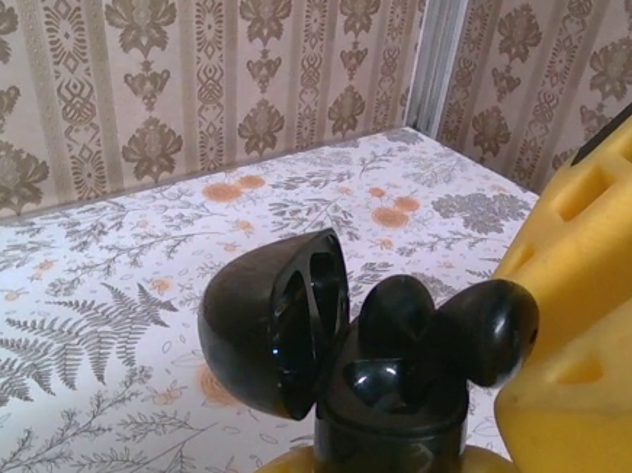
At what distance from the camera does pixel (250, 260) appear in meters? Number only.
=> 0.083
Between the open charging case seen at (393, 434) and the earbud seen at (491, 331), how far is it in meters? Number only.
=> 0.019
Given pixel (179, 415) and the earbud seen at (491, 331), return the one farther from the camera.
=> pixel (179, 415)
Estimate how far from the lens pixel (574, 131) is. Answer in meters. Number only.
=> 0.711
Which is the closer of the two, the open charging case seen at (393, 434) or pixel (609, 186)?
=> open charging case seen at (393, 434)
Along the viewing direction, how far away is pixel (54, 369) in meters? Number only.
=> 0.400
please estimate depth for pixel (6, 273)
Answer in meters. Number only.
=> 0.480
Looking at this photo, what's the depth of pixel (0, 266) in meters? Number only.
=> 0.487
